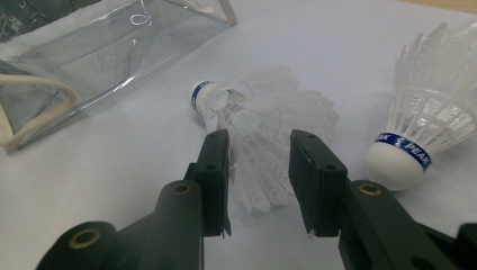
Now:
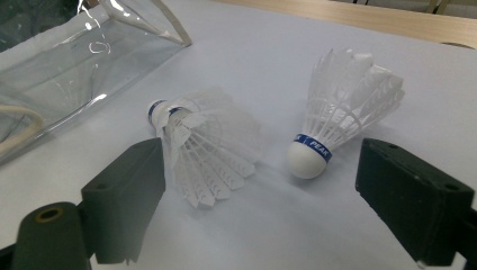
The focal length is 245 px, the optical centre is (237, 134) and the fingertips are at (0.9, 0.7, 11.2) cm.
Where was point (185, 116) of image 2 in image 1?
[242, 100]
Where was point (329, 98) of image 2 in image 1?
[438, 89]
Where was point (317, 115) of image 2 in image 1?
[416, 110]
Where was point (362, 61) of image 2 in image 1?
out of view
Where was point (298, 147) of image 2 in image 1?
[386, 150]
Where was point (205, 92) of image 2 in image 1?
[267, 73]
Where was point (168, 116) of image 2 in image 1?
[226, 97]
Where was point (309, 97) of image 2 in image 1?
[399, 86]
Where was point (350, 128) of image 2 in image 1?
[462, 131]
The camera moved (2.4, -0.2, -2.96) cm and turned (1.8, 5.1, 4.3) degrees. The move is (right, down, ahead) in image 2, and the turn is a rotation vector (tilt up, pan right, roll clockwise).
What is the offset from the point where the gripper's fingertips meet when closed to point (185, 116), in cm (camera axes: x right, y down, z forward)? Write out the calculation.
Match in image 1: (242, 100)
Lens distortion: small
With the camera's turn undone = (242, 100) rotated by (-1.8, -5.1, -4.3) degrees = (218, 108)
Shift in x = 218 − 185 = 33 px
Pixels from centre = 218 − 237 = -19 px
Depth = (focal length × move right − pixels from centre × move ahead) ÷ shift = (245 × 2.4 − (-19) × (-2.96)) ÷ 33 = (588 − 56.24) ÷ 33 = 531.76 ÷ 33 = 16.1 cm
Right of the camera = (x − centre x) × depth ÷ focal length = (185 − 237) × 16.1 ÷ 245 = -3.4 cm
Down from the camera = (y − centre y) × depth ÷ focal length = (116 − 134) × 16.1 ÷ 245 = -1.2 cm
Offset = (right, down, depth) − fingertips = (-3.4, -1.2, 16.1) − (0.9, 0.7, 11.2) = (-4.3, -1.9, 4.9) cm
Between the fingers? no
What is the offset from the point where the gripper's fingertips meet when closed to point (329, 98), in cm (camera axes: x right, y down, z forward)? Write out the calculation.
Match in image 1: (438, 89)
Lens distortion: small
With the camera's turn undone = (438, 89) rotated by (-1.8, -5.1, -4.3) degrees = (400, 86)
Shift in x = 400 − 329 = 71 px
Pixels from centre = 400 − 237 = 163 px
Depth = (focal length × move right − pixels from centre × move ahead) ÷ shift = (245 × 2.4 − 163 × (-2.96)) ÷ 71 = (588 − (-482.48)) ÷ 71 = 1070.48 ÷ 71 = 15.1 cm
Right of the camera = (x − centre x) × depth ÷ focal length = (329 − 237) × 15.1 ÷ 245 = 5.7 cm
Down from the camera = (y − centre y) × depth ÷ focal length = (98 − 134) × 15.1 ÷ 245 = -2.2 cm
Offset = (right, down, depth) − fingertips = (5.7, -2.2, 15.1) − (0.9, 0.7, 11.2) = (4.8, -2.9, 3.9) cm
Between the fingers? no
